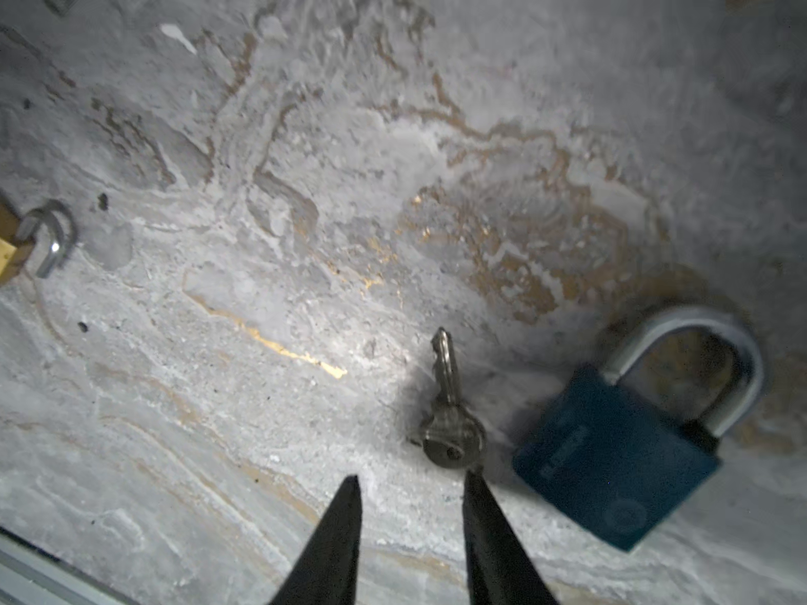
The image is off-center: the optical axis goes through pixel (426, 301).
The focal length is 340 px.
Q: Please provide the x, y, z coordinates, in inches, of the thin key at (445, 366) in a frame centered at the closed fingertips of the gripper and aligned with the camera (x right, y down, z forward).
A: (0.4, -1.2, 0.5)
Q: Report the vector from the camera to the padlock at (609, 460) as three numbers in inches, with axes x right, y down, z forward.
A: (2.0, 1.5, 3.4)
